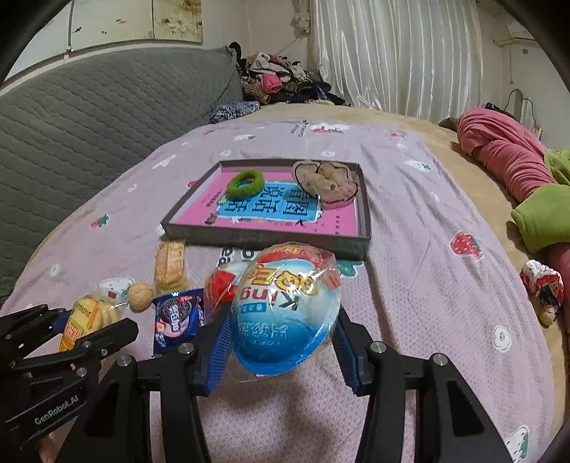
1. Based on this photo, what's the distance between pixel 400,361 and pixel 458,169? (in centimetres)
69.5 cm
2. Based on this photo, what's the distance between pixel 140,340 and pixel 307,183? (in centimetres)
31.5 cm
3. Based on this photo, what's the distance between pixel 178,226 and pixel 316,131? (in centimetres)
58.1 cm
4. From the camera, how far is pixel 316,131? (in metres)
0.659 m
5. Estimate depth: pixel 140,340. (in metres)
0.185 m
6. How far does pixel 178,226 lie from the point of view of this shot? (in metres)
0.293 m
